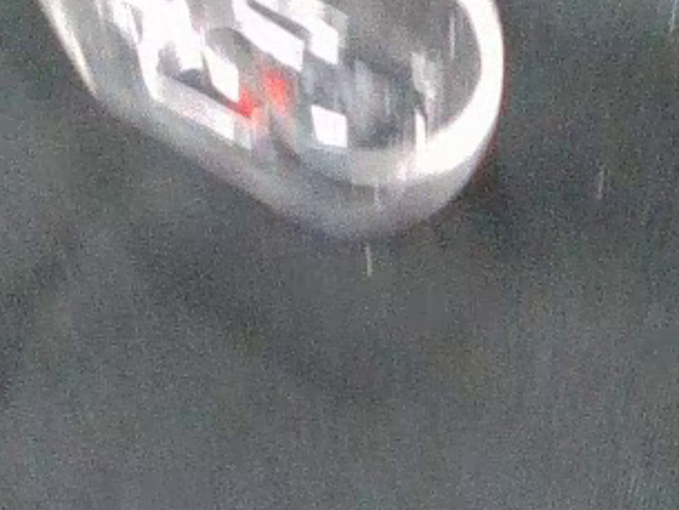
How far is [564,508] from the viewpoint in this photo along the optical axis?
177mm

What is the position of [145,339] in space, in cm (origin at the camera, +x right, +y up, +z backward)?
(-2.7, -1.2, -19.2)

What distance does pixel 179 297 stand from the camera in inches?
7.67

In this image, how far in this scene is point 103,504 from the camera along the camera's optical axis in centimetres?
17.9

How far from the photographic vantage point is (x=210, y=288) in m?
0.195

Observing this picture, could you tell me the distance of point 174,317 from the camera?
0.635 ft

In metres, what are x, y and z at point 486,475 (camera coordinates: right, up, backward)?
(0.020, -0.030, -0.180)

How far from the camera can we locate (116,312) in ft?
0.636

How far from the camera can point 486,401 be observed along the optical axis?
0.185m

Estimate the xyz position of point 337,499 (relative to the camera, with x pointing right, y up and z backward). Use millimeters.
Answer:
(0, -33, -179)

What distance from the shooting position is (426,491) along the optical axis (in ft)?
0.588

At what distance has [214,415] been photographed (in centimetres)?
18.6
